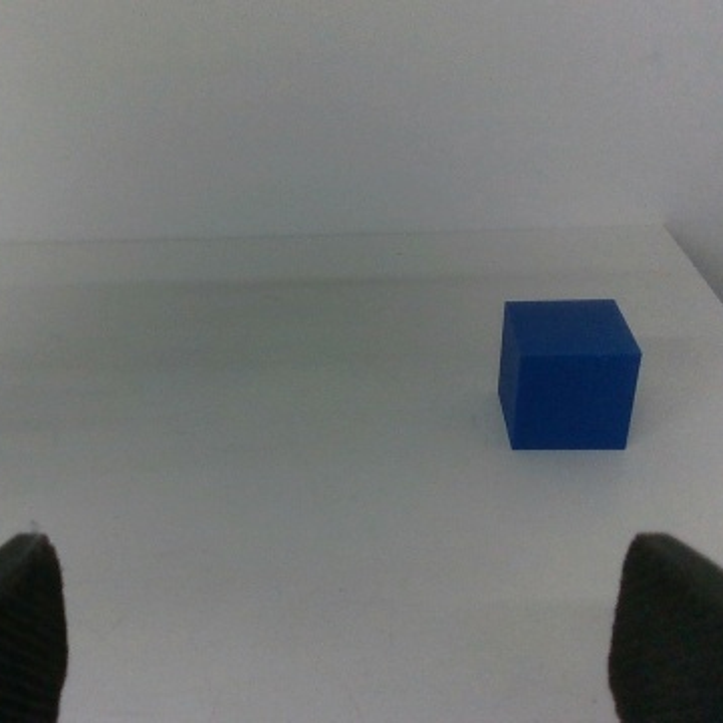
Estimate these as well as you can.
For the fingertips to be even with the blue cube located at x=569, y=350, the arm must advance 26.8 cm.
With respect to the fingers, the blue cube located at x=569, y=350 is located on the right.
